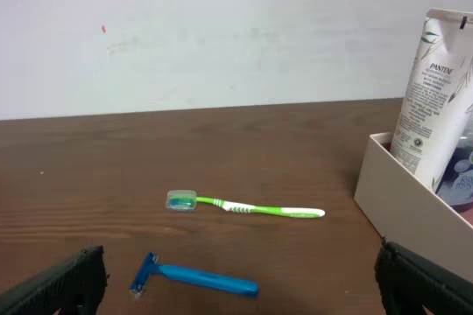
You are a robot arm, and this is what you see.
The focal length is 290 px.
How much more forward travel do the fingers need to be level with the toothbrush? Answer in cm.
21.8 centimeters.
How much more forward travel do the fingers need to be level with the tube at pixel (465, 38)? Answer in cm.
15.9 centimeters.
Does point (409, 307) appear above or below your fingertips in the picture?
Below.
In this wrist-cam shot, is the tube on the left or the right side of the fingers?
Right.
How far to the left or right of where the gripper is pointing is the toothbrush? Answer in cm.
6.2 centimeters to the left.
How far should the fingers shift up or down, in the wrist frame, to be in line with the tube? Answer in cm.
6.0 centimeters up.
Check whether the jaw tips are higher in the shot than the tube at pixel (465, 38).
No.
